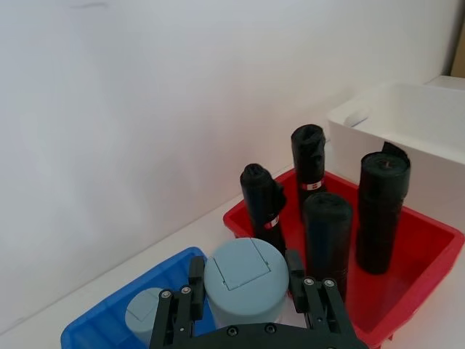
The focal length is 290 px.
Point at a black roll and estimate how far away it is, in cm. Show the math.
Position in the image: (264, 194)
Edge pixels: (248, 214), (284, 205)
Apparent size = sqrt((284 - 248)^2 + (214 - 205)^2) = 37 px
Real size ≈ 4.5 cm
Distance = focal length * real size / apparent size = 290 * 4.5 / 37 = 35.3 cm
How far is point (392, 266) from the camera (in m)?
0.369
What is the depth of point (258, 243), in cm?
17.9
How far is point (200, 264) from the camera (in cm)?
17.2
